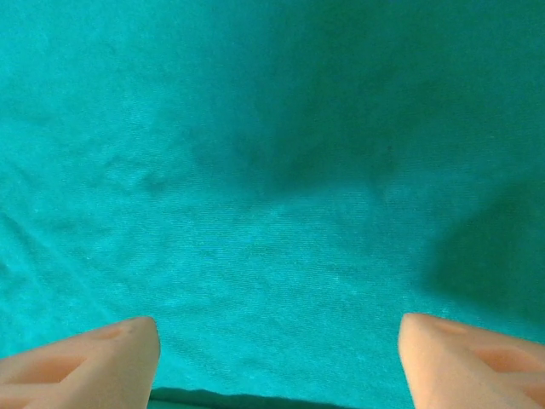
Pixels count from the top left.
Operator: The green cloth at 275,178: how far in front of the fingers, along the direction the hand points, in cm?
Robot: 4.3 centimetres
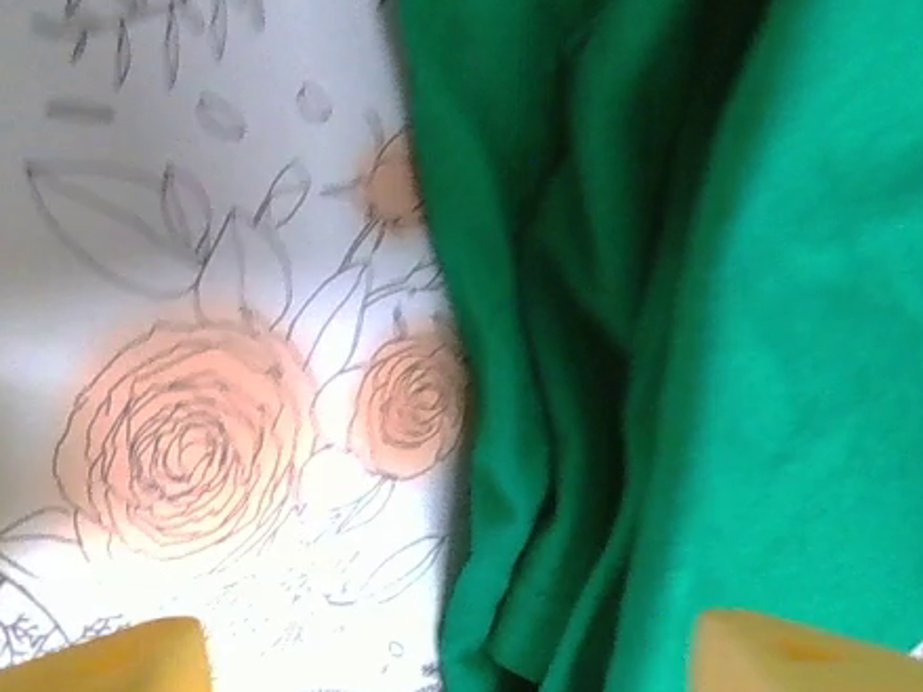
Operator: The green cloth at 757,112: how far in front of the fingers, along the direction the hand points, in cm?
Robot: 5.0 centimetres
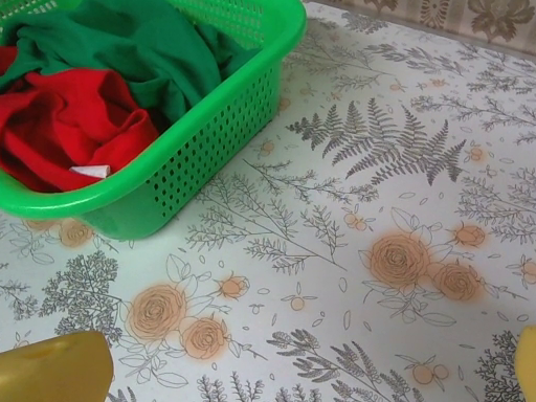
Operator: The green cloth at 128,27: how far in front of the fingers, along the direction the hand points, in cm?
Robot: 33.5 centimetres
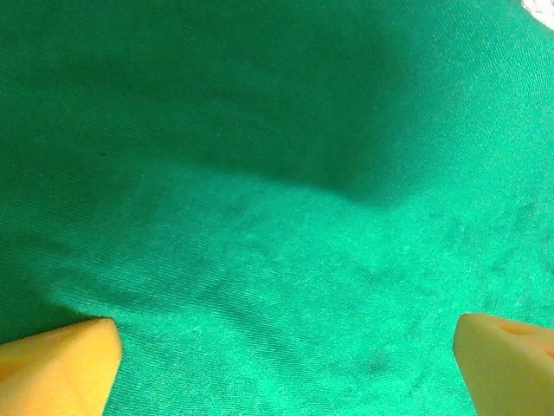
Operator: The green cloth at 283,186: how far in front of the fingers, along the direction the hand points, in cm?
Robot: 3.7 centimetres
